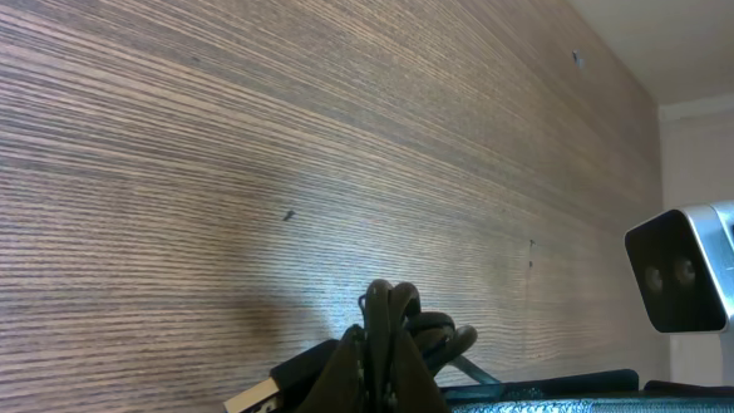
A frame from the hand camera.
<question>Which of these two is further from the camera: the spot at (720,374), the spot at (254,190)?</question>
<answer>The spot at (720,374)</answer>
<question>Which of these two is further from the camera: the spot at (8,4), the spot at (270,65)?</question>
<answer>The spot at (270,65)</answer>
<question>Which of these two is further from the camera: the spot at (213,47), the spot at (82,67)?</question>
<answer>The spot at (213,47)</answer>
<question>Has the spot at (172,315) got more than 10 centimetres of space between it and the camera? Yes or no?</question>
<answer>Yes</answer>
